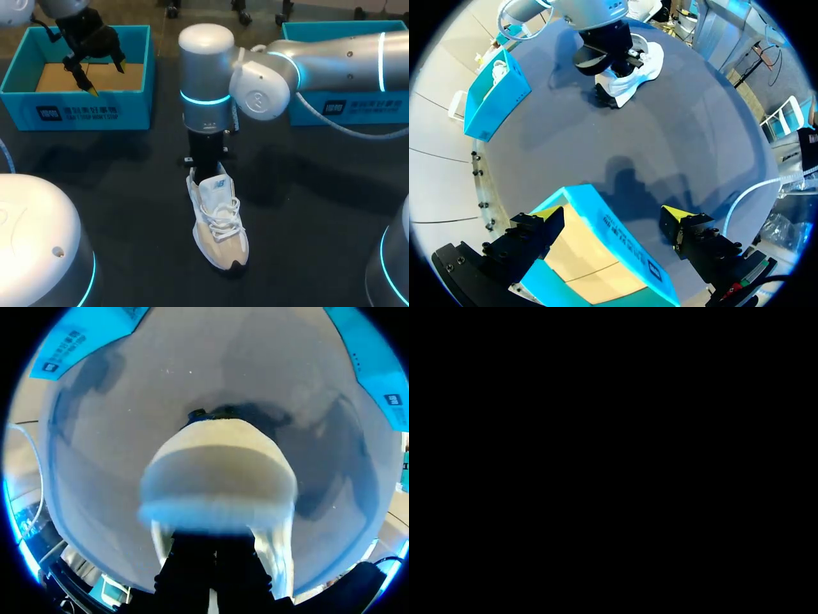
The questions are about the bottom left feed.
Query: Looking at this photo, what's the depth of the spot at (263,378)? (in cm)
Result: 12.1cm
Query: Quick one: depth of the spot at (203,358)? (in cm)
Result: 11.8cm
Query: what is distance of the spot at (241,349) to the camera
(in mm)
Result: 114mm
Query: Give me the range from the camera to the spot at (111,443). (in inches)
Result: 5.5in
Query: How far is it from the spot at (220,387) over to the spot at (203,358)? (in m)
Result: 0.045m
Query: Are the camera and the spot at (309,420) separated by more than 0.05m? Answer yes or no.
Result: yes
